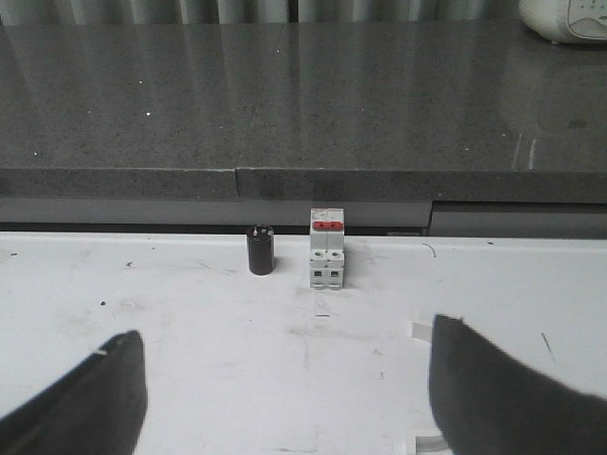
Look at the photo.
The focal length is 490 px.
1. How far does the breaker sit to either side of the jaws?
That's 4.0 centimetres to the right.
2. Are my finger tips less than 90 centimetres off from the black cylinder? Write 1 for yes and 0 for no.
1
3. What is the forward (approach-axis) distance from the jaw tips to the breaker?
37.7 centimetres forward.
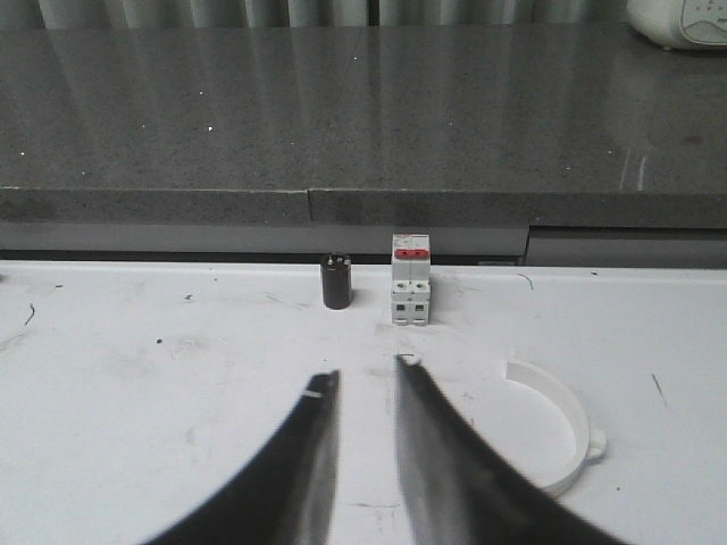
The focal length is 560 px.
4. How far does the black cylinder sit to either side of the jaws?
That's 3.0 centimetres to the left.
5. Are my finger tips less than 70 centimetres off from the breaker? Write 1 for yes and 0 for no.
1
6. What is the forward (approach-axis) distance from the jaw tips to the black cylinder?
39.7 centimetres forward.
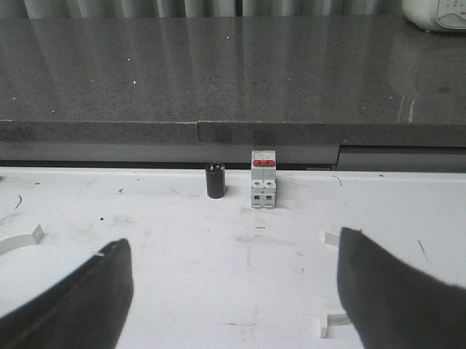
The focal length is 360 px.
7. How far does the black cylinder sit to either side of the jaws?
That's 3.0 centimetres to the left.
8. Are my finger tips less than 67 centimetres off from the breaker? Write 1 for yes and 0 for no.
1
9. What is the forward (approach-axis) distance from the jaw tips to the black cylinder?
39.6 centimetres forward.
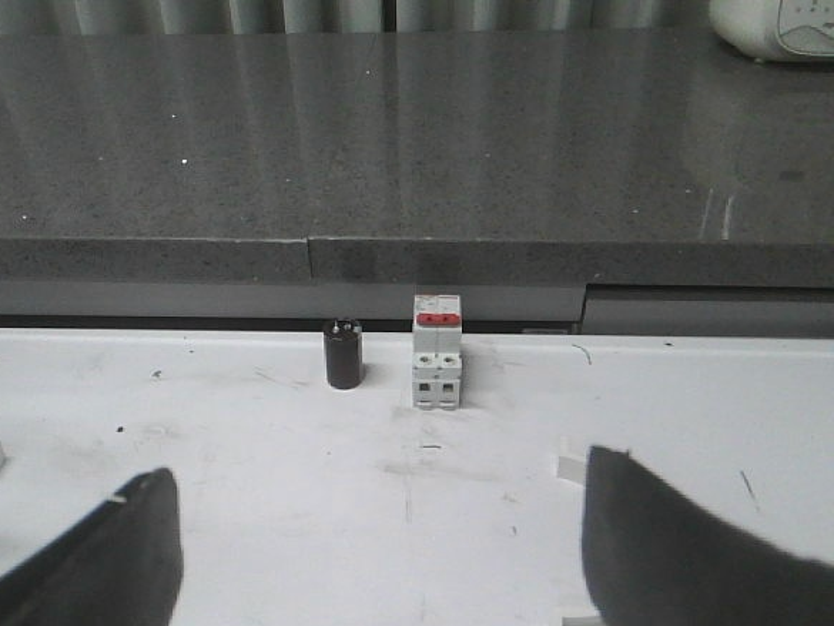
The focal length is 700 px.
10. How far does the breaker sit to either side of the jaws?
That's 4.0 centimetres to the right.
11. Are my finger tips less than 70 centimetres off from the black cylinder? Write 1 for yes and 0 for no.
1
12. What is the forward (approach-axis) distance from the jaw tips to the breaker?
38.2 centimetres forward.
